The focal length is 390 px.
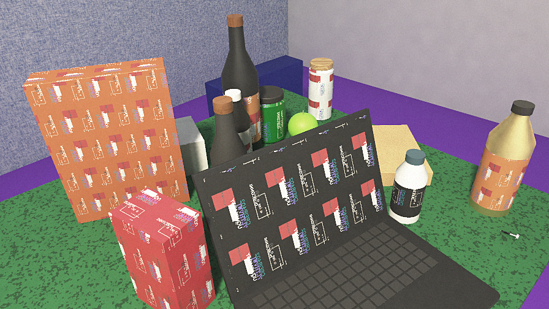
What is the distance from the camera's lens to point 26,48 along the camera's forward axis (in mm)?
2311

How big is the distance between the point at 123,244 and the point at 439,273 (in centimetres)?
44.6

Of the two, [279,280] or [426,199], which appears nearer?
[279,280]

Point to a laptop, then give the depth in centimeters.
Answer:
(323, 230), 60.5 centimeters

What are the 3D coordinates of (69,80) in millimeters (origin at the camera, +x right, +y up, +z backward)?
(-301, 109, -566)

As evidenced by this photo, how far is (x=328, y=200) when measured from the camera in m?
0.60

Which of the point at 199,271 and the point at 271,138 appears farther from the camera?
the point at 271,138

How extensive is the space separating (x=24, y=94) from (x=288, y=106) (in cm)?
208.2

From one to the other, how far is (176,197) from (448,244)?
48.3 cm

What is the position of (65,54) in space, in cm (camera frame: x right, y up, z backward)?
(-134.7, 64.5, -247.8)

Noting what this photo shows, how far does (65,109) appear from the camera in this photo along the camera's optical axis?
0.59m

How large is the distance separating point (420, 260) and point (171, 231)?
378 millimetres

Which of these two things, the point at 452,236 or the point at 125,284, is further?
the point at 452,236

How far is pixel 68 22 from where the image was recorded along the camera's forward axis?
7.953 ft

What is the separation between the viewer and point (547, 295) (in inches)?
63.06

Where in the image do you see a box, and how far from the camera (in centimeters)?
(109, 133), 62.5 centimeters

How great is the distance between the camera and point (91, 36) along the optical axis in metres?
2.56

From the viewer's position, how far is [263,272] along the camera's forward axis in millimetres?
555

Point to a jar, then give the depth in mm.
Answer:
(272, 113), 863 mm

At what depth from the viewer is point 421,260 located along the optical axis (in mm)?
587
